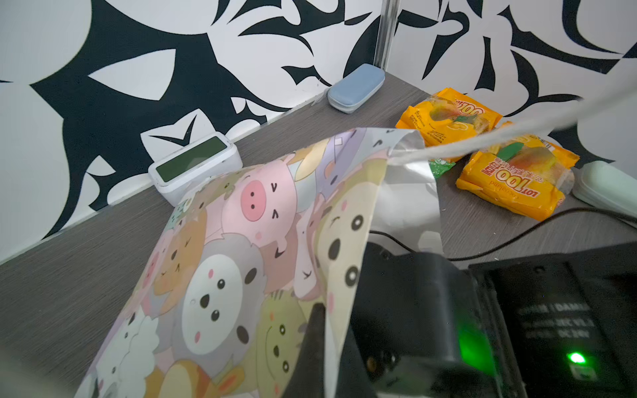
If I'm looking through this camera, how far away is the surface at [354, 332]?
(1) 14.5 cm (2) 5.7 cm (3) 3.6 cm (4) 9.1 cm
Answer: 4
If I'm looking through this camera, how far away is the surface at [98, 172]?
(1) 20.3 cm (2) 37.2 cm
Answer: 2
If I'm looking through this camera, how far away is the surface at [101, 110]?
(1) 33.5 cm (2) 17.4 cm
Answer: 1
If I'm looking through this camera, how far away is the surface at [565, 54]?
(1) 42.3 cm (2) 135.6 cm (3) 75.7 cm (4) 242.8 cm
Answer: 1
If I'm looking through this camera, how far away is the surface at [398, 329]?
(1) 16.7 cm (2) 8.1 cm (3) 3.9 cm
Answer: 2
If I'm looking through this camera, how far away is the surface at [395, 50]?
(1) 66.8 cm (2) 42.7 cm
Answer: 1
